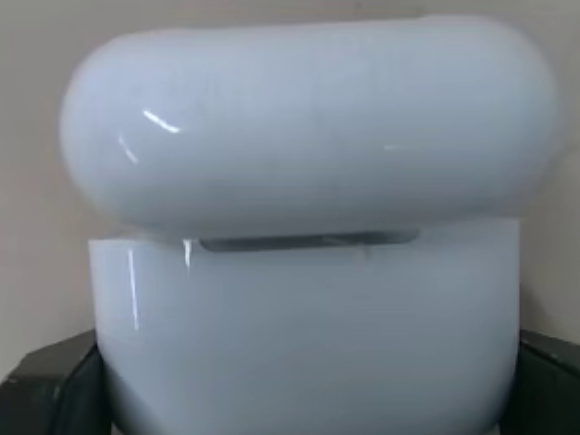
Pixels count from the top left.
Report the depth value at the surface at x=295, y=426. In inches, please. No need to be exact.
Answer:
3 inches.
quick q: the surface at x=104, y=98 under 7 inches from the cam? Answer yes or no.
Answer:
Yes.
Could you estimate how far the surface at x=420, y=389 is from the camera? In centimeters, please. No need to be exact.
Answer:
8 centimeters.
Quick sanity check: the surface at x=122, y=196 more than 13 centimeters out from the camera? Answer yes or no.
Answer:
No.
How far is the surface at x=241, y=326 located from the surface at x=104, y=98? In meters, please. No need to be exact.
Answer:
0.03 meters.
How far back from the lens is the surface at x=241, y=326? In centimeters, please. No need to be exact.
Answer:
8 centimeters.
